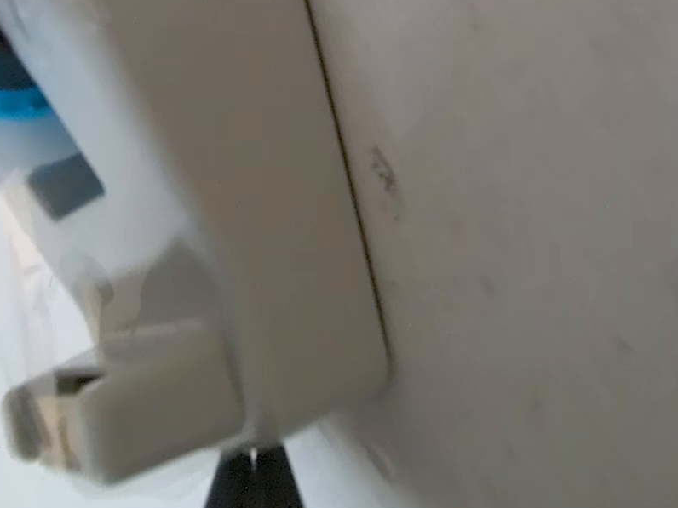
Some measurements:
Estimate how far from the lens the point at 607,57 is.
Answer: 6.7 centimetres
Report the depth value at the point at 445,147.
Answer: 8.6 centimetres
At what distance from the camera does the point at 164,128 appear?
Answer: 7.1 centimetres
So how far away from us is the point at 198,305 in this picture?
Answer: 7.9 centimetres
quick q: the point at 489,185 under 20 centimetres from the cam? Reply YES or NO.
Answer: YES
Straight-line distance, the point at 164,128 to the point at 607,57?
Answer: 5.3 centimetres
